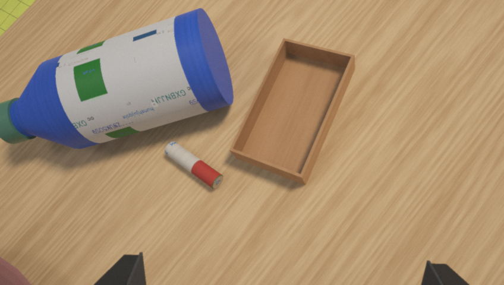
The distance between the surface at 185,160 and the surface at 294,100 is 8 cm.
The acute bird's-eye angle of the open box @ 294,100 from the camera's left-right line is 65°.
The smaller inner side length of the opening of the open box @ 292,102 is 5 cm.
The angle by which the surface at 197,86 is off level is 61°.
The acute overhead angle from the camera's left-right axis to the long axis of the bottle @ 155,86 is 11°.
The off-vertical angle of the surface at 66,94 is 63°.
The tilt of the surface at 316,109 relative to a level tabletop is 0°.
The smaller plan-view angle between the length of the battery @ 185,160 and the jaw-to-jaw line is 36°.
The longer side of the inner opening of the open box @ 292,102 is 8 cm.
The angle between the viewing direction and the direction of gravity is 26°.
